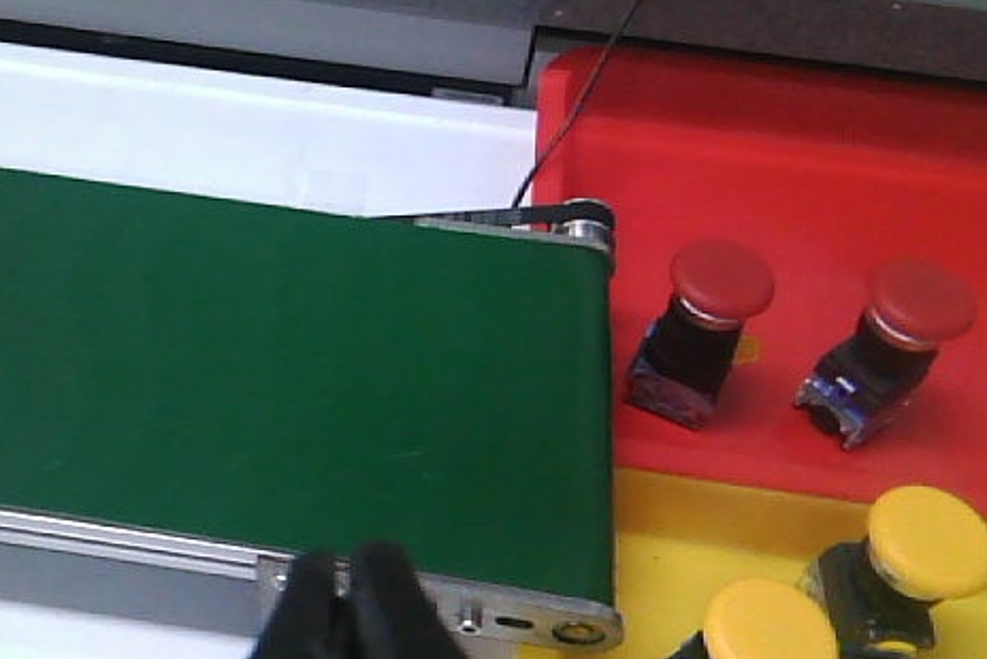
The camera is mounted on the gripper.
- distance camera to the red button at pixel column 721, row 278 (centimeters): 39
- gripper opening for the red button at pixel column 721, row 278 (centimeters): 4
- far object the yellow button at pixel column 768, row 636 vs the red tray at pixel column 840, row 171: red tray
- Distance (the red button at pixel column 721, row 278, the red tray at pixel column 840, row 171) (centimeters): 20
